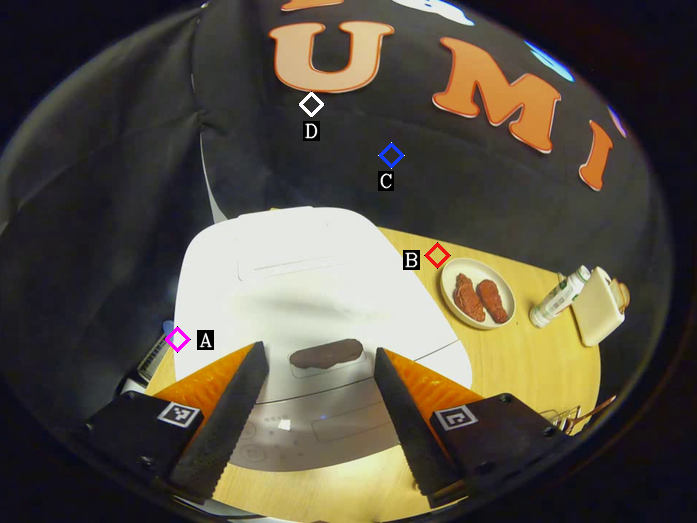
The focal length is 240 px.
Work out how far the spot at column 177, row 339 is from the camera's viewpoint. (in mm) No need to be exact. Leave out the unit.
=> 139
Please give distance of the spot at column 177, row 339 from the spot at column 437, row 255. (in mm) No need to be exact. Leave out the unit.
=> 547
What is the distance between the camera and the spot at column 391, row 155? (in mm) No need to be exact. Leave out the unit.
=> 495
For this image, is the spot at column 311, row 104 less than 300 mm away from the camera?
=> no
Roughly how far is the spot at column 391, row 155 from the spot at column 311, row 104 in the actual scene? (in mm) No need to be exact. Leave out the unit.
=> 241
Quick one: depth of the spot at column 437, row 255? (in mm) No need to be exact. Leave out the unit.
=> 545
